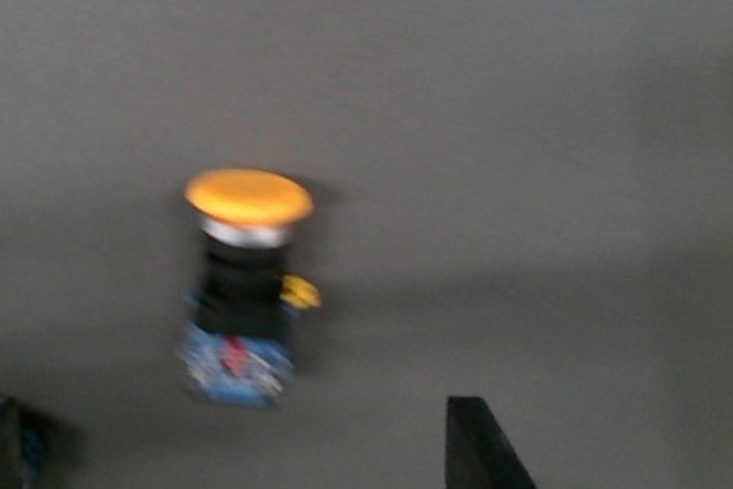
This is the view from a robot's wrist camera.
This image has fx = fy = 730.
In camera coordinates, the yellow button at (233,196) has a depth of 24 centimetres.
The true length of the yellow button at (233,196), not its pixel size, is 4 centimetres.
